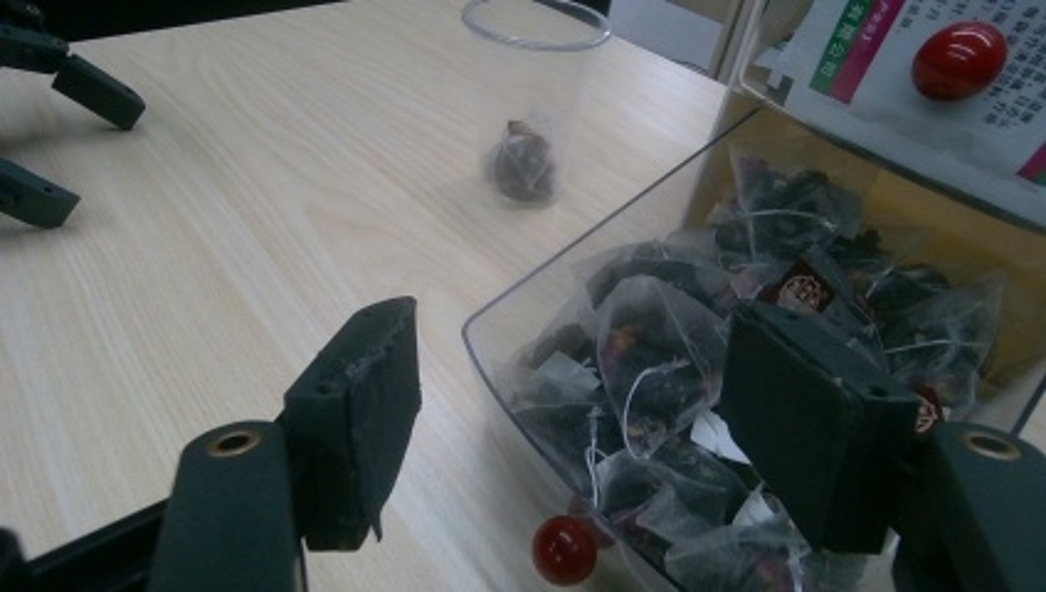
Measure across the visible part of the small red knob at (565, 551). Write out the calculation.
Real span ≈ 1.8 cm
Opposite edges: (531, 551), (598, 551)
Span in pixels = 598 − 531 = 67 px
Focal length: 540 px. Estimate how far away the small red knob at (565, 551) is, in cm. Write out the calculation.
Distance from the camera = focal length × real span ÷ span in pixels = 540 × 1.8 ÷ 67 = 14.5 cm
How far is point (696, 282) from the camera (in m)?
0.178
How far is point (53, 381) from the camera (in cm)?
20.2
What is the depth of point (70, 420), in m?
0.191
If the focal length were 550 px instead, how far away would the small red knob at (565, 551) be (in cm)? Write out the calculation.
Distance from the camera = focal length × real span ÷ span in pixels = 550 × 1.8 ÷ 67 = 14.8 cm
